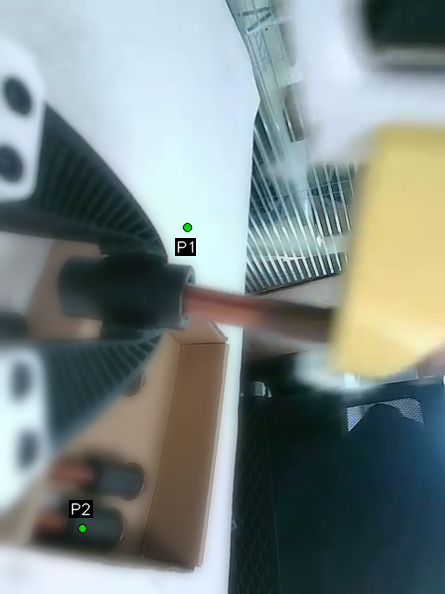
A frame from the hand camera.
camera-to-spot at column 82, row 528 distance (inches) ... 7.6
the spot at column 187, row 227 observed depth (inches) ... 16.0
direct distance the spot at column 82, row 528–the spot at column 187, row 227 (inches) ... 11.1
